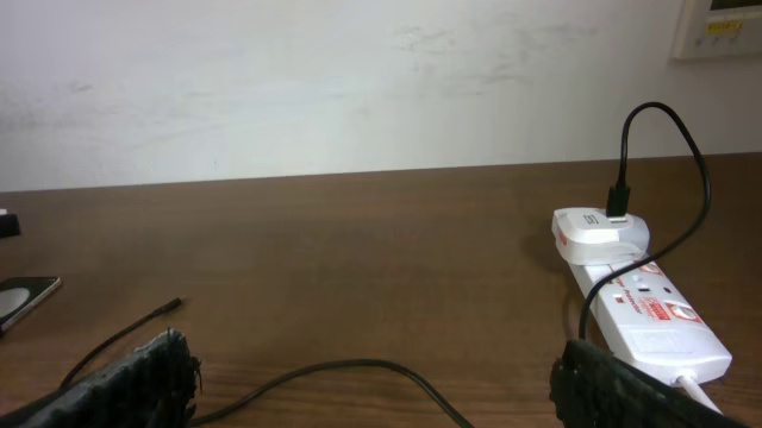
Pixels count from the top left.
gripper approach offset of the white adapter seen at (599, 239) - 8.6 inches
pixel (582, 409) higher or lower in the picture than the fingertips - lower
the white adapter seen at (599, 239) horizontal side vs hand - right
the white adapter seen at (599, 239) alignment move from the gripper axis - 7.4 inches to the right / 3.4 inches down
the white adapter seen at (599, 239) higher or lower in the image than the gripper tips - higher
